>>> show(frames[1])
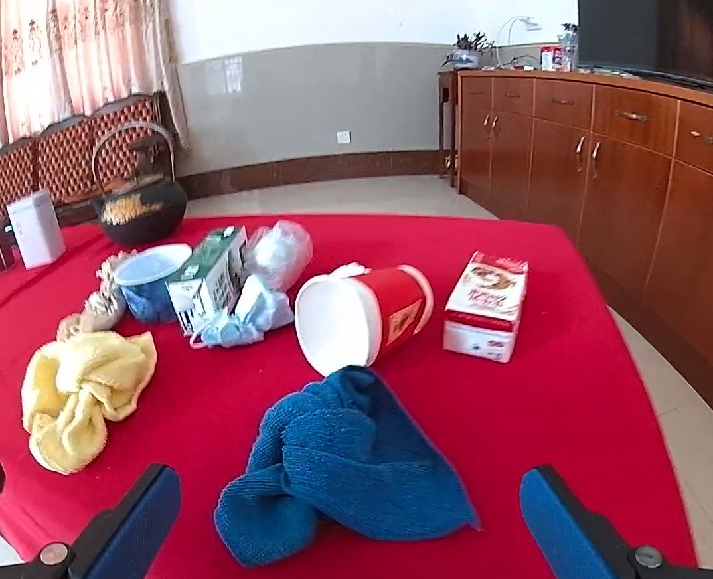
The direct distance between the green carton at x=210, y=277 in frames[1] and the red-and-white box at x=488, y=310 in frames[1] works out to 0.22 m.
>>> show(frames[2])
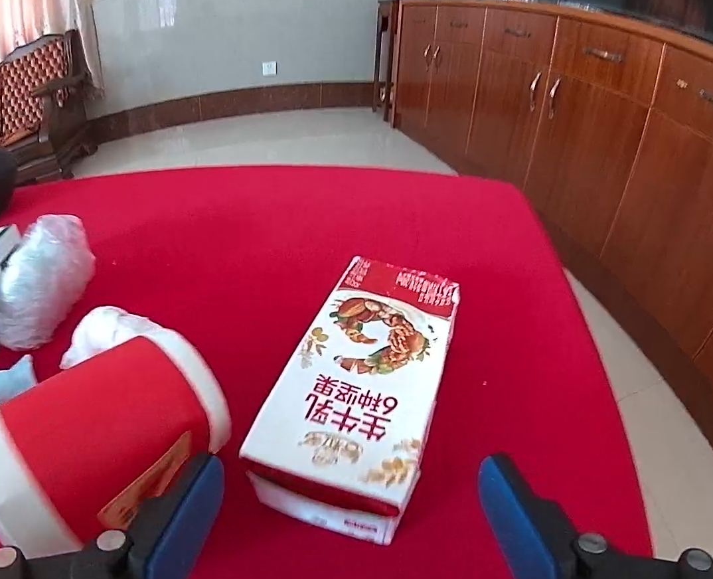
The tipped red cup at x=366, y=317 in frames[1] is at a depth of 0.24 m.
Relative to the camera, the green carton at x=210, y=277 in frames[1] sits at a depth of 0.32 m.
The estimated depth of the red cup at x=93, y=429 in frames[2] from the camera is 0.09 m.
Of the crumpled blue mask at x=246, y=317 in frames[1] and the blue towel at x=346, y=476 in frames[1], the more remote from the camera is the crumpled blue mask.
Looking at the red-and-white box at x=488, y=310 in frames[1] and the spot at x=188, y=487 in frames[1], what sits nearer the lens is the spot at x=188, y=487 in frames[1].
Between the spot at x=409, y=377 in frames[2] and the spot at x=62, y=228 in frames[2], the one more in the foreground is the spot at x=409, y=377 in frames[2].
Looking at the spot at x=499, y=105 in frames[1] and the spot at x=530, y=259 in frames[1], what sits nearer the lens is the spot at x=530, y=259 in frames[1].
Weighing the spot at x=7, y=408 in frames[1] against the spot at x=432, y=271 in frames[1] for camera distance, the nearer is the spot at x=7, y=408 in frames[1].
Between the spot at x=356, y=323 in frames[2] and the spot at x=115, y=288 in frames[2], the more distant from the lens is the spot at x=115, y=288 in frames[2].
